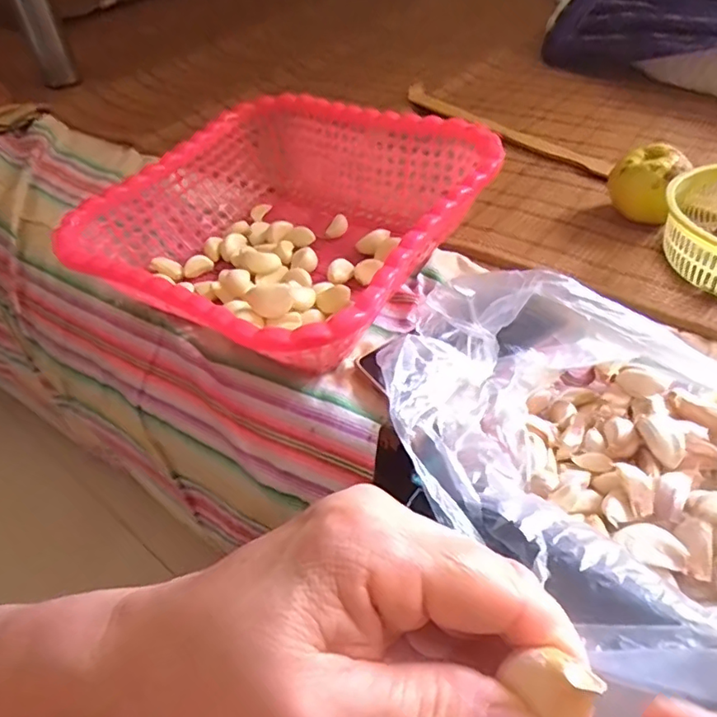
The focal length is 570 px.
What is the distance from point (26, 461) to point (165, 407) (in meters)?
0.79

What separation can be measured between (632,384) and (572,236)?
203 millimetres

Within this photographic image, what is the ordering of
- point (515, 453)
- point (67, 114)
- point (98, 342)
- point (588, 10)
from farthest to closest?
1. point (588, 10)
2. point (67, 114)
3. point (98, 342)
4. point (515, 453)

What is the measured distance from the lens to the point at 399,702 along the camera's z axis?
0.438ft

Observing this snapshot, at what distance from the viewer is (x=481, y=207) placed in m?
0.58

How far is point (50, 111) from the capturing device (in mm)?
693

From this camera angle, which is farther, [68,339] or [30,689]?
[68,339]

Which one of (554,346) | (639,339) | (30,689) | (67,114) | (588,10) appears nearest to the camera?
(30,689)

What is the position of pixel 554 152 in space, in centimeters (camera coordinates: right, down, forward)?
(22.7, -23.9, 66.0)

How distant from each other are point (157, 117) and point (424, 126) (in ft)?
1.57

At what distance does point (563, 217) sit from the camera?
0.55 metres

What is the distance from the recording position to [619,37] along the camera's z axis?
78.9cm

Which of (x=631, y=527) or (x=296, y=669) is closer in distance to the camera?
(x=296, y=669)

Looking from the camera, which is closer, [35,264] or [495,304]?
[495,304]

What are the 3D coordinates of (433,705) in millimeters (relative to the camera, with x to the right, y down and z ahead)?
(18, 83, 135)

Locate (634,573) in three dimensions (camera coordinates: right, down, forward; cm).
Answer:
(10.8, 8.4, 22.3)

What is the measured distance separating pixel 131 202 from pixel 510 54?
0.66 metres

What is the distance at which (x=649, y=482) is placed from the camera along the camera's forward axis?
313 millimetres

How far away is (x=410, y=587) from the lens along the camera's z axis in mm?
143

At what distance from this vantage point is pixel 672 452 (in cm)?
32.1

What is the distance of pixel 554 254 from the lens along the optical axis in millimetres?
511

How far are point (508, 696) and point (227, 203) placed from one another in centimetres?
52.4

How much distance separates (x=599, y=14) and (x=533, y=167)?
1.166 ft
